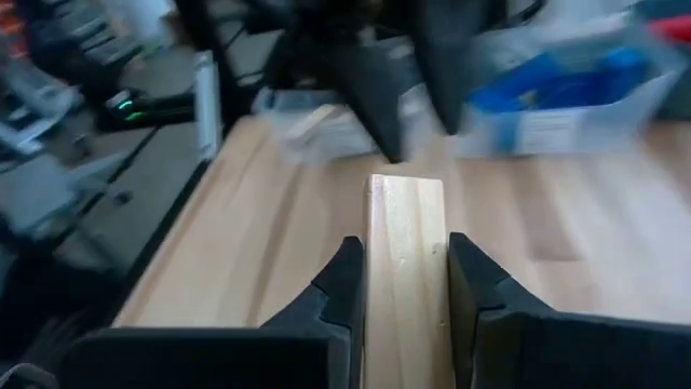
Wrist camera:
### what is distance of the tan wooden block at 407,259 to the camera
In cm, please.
about 9.3 cm

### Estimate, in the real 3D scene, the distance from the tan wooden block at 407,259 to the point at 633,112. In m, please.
about 0.336 m

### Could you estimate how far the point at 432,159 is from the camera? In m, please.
about 0.396 m

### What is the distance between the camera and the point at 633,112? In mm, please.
about 311 mm

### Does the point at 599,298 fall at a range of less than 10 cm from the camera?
no

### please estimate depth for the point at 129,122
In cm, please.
about 62.3 cm

